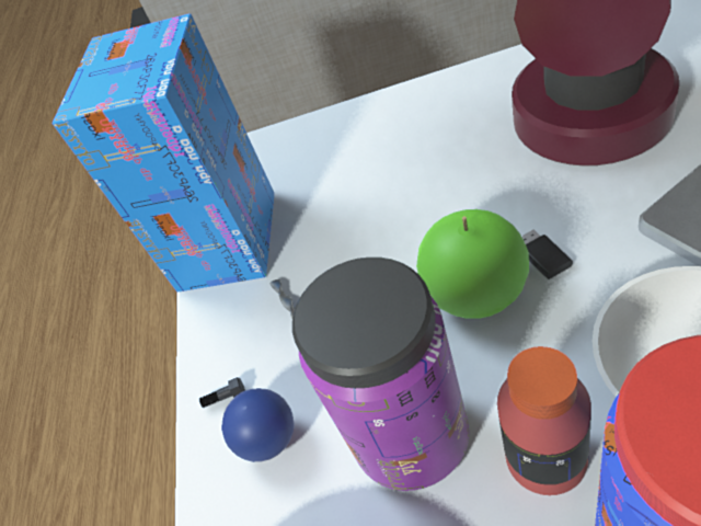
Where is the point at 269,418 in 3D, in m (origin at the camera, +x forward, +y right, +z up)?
(0.369, -0.046, -0.088)

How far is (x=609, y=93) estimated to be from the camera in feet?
1.50

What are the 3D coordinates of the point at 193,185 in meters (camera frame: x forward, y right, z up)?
(0.419, -0.101, 0.050)

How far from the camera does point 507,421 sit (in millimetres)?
305

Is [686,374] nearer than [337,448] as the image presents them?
Yes

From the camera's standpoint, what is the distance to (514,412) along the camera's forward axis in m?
0.30

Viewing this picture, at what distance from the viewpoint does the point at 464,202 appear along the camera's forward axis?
0.49 m

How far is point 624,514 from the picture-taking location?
212 mm

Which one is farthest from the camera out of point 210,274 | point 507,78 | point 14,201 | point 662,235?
point 14,201

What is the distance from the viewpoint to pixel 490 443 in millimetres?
367

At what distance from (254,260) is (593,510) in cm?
27.3

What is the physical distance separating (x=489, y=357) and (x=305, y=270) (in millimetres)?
156

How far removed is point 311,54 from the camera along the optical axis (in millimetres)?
772

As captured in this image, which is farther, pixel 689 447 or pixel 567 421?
pixel 567 421

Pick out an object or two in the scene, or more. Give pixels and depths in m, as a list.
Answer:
- ball (257,424): 0.366 m
- box (171,152): 0.398 m
- jar (383,370): 0.268 m
- bolt (222,392): 0.422 m

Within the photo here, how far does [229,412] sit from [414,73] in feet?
1.86

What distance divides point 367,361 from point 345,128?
1.164ft

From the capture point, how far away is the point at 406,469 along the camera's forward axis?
333mm
